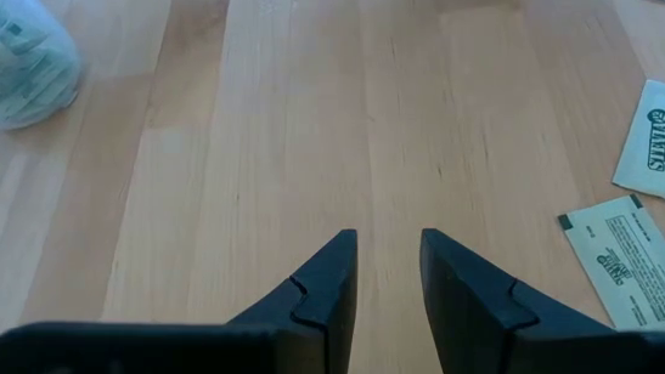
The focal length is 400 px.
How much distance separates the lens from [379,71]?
0.741 ft

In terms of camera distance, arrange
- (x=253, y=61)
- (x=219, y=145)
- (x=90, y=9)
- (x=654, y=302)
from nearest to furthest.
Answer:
(x=654, y=302)
(x=219, y=145)
(x=253, y=61)
(x=90, y=9)

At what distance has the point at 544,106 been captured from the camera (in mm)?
196

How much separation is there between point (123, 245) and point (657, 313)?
0.812 ft

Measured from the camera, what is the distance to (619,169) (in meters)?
0.175

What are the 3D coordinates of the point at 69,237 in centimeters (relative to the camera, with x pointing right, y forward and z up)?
(-14.7, 22.2, -2.8)

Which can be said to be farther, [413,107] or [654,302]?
[413,107]

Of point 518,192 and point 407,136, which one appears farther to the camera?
point 407,136

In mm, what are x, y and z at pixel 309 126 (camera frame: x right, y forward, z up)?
(-13, 220, 34)

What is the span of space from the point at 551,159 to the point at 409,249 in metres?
0.081

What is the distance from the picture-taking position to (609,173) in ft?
0.575

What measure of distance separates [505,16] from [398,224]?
0.141 m

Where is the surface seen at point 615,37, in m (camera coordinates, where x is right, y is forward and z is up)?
(0.151, 0.203, 0.080)

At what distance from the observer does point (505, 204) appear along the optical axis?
180 millimetres

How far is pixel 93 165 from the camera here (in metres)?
0.241

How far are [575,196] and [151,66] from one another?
0.265 m

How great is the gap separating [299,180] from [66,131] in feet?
0.550

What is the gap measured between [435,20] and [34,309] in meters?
0.274

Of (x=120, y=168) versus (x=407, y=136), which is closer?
(x=407, y=136)

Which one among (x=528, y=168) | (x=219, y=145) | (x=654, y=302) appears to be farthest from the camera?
(x=219, y=145)

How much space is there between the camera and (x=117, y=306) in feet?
0.651

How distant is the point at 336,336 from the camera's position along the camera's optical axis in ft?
0.232

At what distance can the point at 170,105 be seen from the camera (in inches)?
9.78
